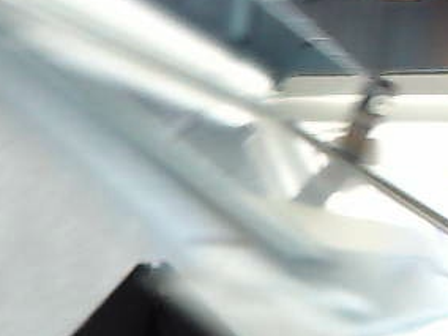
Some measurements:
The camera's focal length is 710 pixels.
Could you estimate how far the surface at (35, 212) is from the camera (cm)? Roughly is fine.
29 cm
Would the surface at (400, 114) be more than 20 cm from the camera in this shot? (Y/N)
Y
Which is further into the scene, the surface at (11, 125) or the surface at (166, 43)?
The surface at (166, 43)
